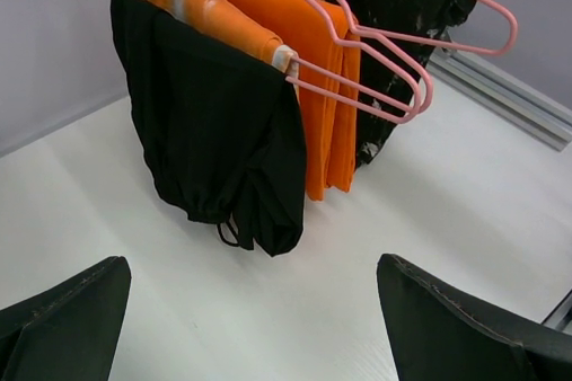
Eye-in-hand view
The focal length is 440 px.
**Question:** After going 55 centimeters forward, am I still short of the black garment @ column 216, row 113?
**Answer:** No

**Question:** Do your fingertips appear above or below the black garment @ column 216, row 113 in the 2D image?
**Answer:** Below

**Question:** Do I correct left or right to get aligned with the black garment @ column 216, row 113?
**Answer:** Left

